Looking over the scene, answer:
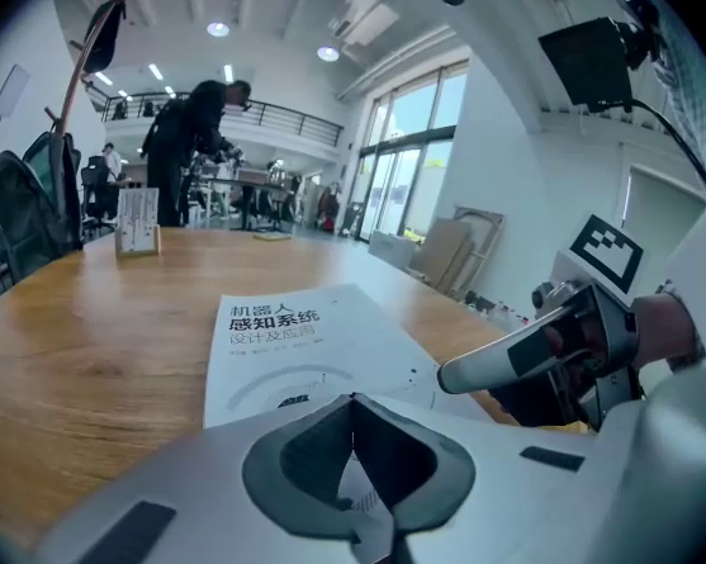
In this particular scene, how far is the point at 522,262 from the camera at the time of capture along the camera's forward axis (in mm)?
1779

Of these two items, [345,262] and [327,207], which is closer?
[345,262]

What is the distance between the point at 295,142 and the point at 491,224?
18.173ft

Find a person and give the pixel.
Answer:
(188, 132)

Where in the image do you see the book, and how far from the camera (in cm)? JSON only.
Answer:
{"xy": [289, 355], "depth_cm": 15.3}

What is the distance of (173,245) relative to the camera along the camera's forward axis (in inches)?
14.82

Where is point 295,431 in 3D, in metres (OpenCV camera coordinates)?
(-0.021, 0.056, 0.058)

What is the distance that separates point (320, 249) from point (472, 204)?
2592mm

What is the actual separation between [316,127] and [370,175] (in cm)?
244.2

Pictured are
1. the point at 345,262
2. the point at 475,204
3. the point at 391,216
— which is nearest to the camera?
the point at 345,262

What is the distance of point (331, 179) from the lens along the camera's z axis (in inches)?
216.33

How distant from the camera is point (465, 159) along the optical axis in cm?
238.9

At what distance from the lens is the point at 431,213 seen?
10.614ft

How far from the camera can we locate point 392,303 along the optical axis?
360 mm

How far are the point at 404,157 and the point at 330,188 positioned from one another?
7.340ft

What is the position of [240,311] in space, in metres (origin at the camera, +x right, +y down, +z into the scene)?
(-0.124, 0.030, 0.189)

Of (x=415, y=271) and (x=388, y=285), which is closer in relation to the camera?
(x=388, y=285)

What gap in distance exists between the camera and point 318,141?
5.129 metres

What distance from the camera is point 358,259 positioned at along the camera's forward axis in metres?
0.672
